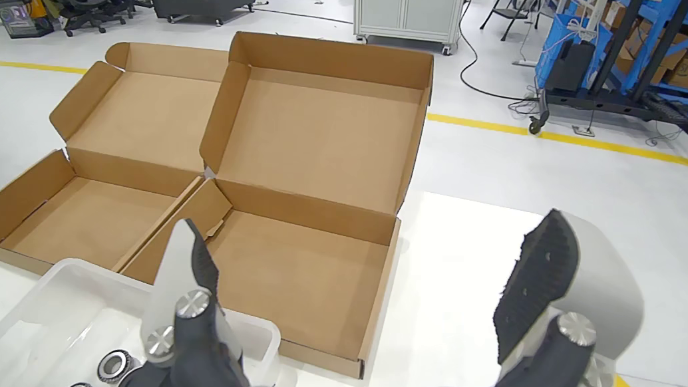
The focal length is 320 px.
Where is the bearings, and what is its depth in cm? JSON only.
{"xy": [114, 364], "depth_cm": 36.6}
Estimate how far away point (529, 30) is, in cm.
339.5
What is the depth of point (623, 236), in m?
1.310
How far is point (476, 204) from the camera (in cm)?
55.9
